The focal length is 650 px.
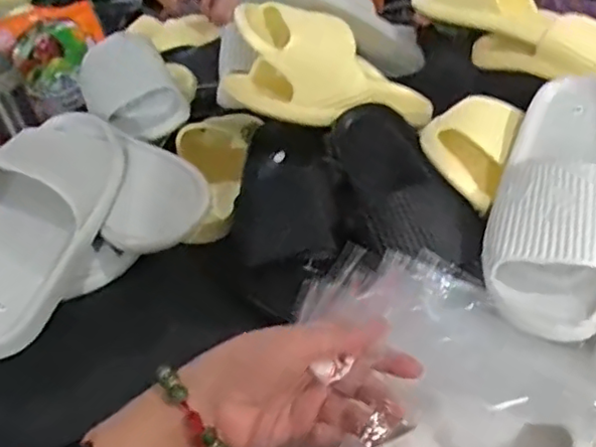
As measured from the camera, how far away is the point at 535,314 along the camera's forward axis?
19.03 inches

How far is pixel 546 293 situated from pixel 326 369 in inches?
7.85

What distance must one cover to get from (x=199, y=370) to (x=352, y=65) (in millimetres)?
441

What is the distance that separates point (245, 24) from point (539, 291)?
18.08 inches

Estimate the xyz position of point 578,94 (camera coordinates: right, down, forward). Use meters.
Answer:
(0.268, -0.124, 0.594)

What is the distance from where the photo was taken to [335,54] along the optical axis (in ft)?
2.381

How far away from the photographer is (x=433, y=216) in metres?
0.576

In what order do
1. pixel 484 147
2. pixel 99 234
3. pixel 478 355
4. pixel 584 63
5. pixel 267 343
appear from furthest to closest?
pixel 584 63 → pixel 99 234 → pixel 484 147 → pixel 478 355 → pixel 267 343

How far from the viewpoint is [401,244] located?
0.558 meters

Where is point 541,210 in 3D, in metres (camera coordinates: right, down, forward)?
(0.195, -0.010, 0.500)

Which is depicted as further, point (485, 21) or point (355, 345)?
point (485, 21)

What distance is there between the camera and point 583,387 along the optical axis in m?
0.438

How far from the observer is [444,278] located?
535 mm

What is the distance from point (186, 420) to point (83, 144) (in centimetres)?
40.8

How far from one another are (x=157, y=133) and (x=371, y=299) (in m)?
0.385

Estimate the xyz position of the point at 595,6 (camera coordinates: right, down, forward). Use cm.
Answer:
(50.2, -36.6, 105.0)

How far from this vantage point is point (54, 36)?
107.8 centimetres

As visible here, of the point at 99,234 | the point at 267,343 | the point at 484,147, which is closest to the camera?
the point at 267,343

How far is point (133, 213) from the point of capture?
0.670m

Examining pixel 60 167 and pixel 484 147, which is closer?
pixel 484 147

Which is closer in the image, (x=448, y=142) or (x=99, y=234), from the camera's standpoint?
(x=448, y=142)

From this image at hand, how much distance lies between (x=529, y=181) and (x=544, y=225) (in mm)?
38

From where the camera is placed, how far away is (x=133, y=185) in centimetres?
68.9
